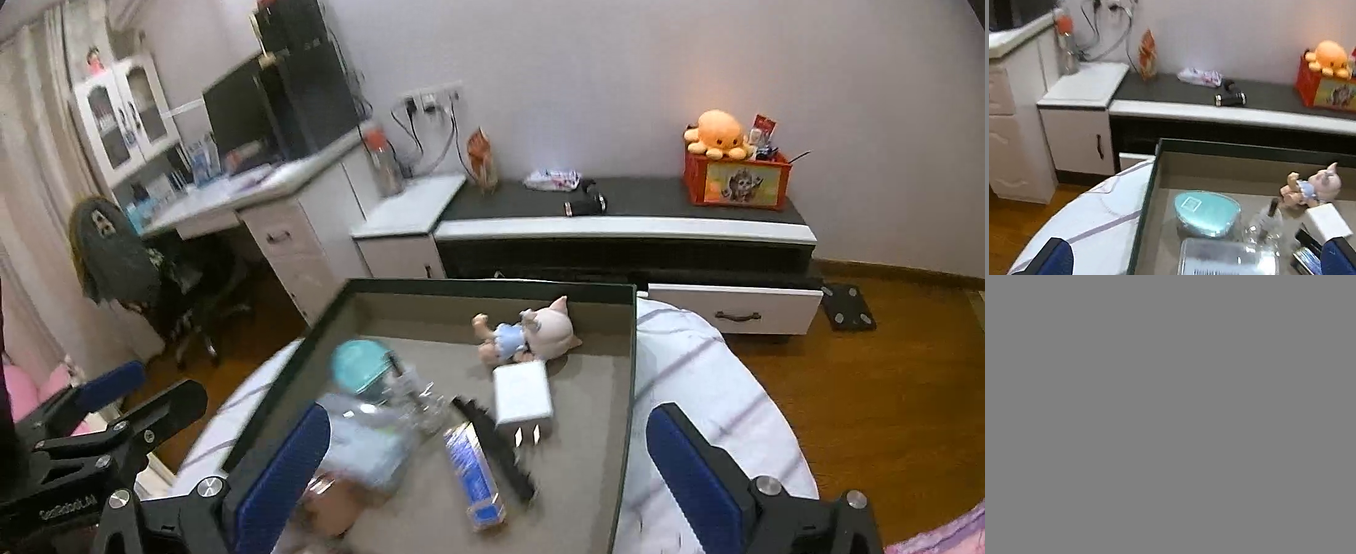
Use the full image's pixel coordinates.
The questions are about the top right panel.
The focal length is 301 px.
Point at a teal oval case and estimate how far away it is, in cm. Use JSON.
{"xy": [1206, 216], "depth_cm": 29.2}
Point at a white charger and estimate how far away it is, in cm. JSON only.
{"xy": [1327, 222], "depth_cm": 30.2}
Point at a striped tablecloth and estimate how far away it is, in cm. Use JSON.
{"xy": [1085, 251], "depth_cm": 28.2}
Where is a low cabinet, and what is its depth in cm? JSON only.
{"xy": [1250, 110], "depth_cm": 114.7}
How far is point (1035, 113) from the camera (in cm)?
106.2
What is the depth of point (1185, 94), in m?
1.206
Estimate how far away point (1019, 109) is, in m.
0.943
